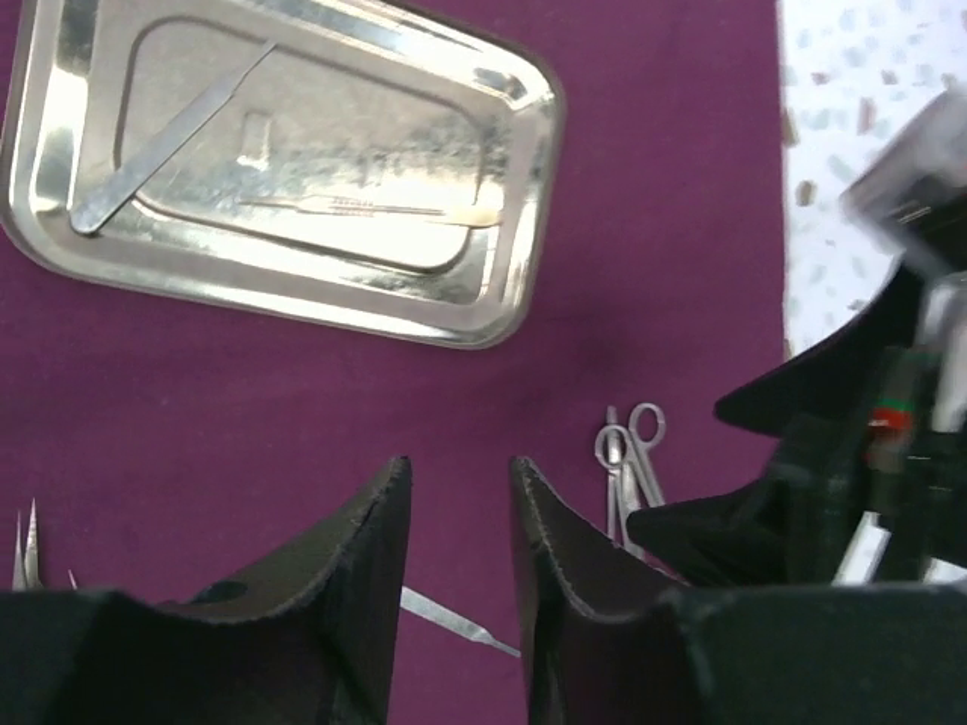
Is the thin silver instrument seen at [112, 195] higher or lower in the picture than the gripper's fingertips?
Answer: Higher.
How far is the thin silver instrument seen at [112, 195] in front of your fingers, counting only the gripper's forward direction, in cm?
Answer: 15.6 centimetres.
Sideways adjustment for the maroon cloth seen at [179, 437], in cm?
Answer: Left by 14.5 centimetres.
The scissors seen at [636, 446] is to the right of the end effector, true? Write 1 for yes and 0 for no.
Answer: 1
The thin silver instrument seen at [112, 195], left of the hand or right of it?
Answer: Left.
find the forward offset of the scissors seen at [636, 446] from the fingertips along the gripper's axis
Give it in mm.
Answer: 131 millimetres.
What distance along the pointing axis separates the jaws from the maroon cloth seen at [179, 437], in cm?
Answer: 8.5 centimetres.
